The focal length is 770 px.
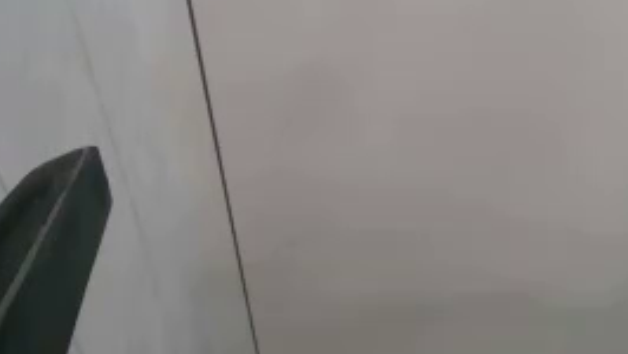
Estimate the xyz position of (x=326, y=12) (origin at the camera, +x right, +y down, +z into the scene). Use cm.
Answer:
(0.8, -9.2, 43.5)

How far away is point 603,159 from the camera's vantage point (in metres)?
0.531

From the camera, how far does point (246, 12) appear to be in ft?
1.421

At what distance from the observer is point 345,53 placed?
45.5cm

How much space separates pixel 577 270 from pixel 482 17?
26.9cm

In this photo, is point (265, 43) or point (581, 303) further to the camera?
point (581, 303)

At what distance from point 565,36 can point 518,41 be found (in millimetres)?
29

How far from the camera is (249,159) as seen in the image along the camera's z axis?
509 millimetres

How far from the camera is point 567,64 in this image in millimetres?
470

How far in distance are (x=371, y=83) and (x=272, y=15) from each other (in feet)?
0.250

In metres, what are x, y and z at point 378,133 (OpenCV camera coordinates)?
(0.042, -0.028, 0.498)

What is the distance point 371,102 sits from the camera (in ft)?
1.578

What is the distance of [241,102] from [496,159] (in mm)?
178

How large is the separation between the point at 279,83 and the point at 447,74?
0.102 metres

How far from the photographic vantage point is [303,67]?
0.460 meters

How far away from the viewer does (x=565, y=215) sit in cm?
56.9

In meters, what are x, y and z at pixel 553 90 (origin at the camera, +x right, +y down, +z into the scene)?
(0.151, -0.054, 0.484)

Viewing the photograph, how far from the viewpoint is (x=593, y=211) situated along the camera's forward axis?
0.570 m

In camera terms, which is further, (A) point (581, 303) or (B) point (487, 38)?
(A) point (581, 303)

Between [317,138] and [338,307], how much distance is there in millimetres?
188
